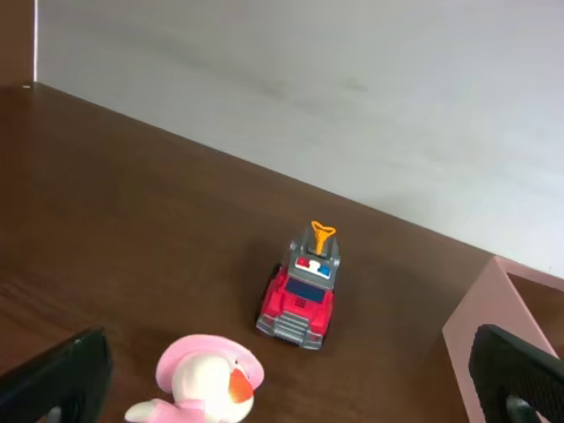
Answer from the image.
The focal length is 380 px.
In the real scene, pixel (x=416, y=289) and pixel (x=545, y=314) are separated by thirteen centimetres, point to point.
A straight line from pixel (x=45, y=240) to pixel (x=78, y=78) would be forty-one centimetres long.
Depth comparison of pixel (x=545, y=314) and pixel (x=162, y=72): the farther is pixel (x=162, y=72).
Of pixel (x=78, y=78) and pixel (x=45, y=240), nearest the camera position is pixel (x=45, y=240).
The camera sees pixel (x=447, y=82) at a depth of fifty-three centimetres.
Seen from the camera, pixel (x=385, y=182) lies at a depth of sixty-one centimetres.
Pixel (x=416, y=289) appears at a camera distance of forty-six centimetres.
